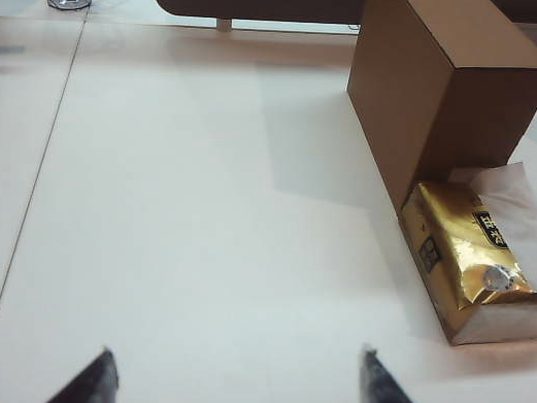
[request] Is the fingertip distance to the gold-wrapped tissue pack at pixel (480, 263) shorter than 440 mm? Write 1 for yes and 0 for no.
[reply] 1
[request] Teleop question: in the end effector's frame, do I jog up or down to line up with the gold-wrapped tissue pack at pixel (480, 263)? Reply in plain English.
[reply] It's down in the gripper's frame.
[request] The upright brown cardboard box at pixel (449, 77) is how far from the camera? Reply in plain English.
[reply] It's about 373 mm away.
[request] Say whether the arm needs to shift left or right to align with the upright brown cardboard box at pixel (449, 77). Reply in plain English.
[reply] Should be right.
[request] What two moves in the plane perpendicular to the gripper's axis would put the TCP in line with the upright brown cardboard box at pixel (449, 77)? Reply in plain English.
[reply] It's 139 mm right and 29 mm down.
